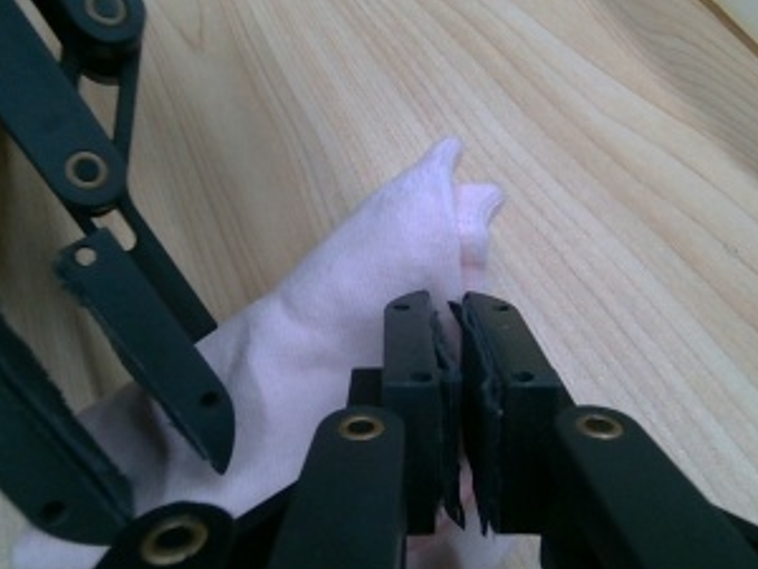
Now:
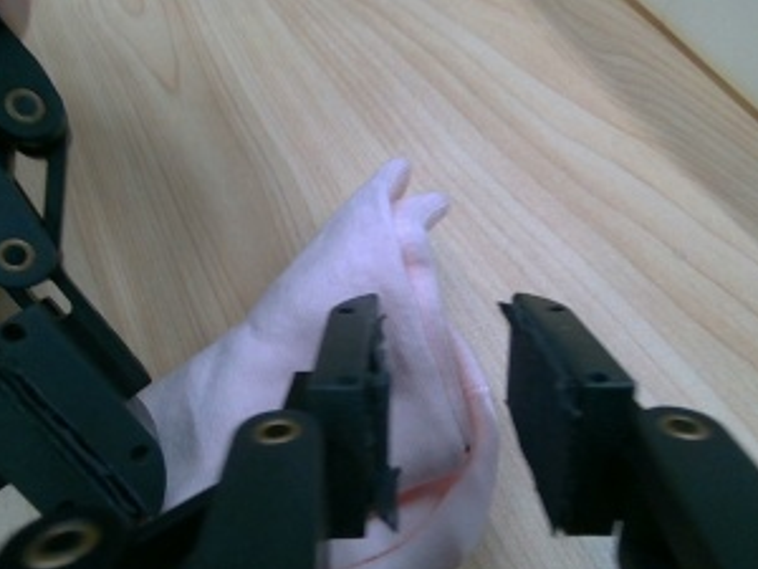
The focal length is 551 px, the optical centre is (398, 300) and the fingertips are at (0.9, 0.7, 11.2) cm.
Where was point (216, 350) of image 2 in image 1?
[239, 325]
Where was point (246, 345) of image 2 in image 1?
[277, 324]
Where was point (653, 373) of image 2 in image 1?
[700, 374]
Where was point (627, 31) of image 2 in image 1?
[681, 12]
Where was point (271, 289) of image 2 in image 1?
[307, 265]
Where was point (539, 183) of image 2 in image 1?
[582, 166]
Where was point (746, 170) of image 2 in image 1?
out of view
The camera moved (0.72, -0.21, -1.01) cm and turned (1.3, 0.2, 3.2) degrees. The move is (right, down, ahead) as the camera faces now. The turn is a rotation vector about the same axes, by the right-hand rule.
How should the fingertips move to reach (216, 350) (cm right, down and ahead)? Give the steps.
Match in image 1: (239, 325)
Lens distortion: small
With the camera's turn undone = (239, 325) rotated by (-1.3, -0.2, -3.2) degrees = (239, 346)
Parallax in x = 239 - 216 = 23 px
Pixels from centre = 239 - 398 = -159 px
Depth = (focal length * move right - pixels from centre * move ahead) / parallax = (551 * 0.72 - (-159) * (-1.01)) / 23 = (396.72 - 160.59) / 23 = 236.13 / 23 = 10.3 cm
Right of the camera = (x - centre x) * depth / focal length = (216 - 398) * 10.3 / 551 = -3.4 cm
Down from the camera = (y - centre y) * depth / focal length = (350 - 300) * 10.3 / 551 = 0.9 cm
Offset = (right, down, depth) - fingertips = (-3.4, 0.9, 10.3) - (0.9, 0.7, 11.2) = (-4.3, 0.2, -0.9) cm
Is that point where the fingertips would close? maybe
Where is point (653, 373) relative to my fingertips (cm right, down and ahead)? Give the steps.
Match in image 1: (700, 374)
Lens distortion: small
With the camera's turn undone = (700, 374) rotated by (-1.3, -0.2, -3.2) degrees = (702, 370)
Parallax in x = 702 - 653 = 49 px
Pixels from centre = 702 - 398 = 304 px
Depth = (focal length * move right - pixels from centre * move ahead) / parallax = (551 * 0.72 - 304 * (-1.01)) / 49 = (396.72 - (-307.04)) / 49 = 703.76 / 49 = 14.4 cm
Right of the camera = (x - centre x) * depth / focal length = (653 - 398) * 14.4 / 551 = 6.7 cm
Down from the camera = (y - centre y) * depth / focal length = (373 - 300) * 14.4 / 551 = 1.9 cm
Offset = (right, down, depth) - fingertips = (6.7, 1.9, 14.4) - (0.9, 0.7, 11.2) = (5.8, 1.2, 3.2) cm
Is that point where the fingertips would close? no
